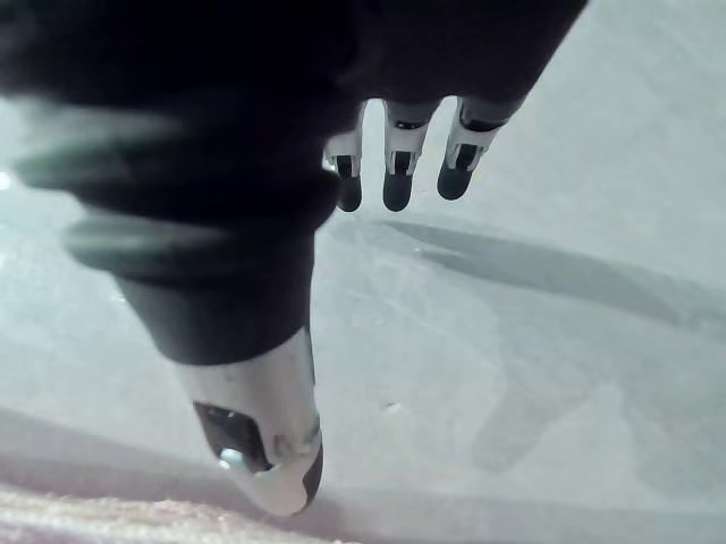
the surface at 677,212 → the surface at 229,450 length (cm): 27.9
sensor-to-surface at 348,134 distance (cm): 12.2
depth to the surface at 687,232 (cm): 20.9
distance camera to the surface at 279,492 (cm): 8.8
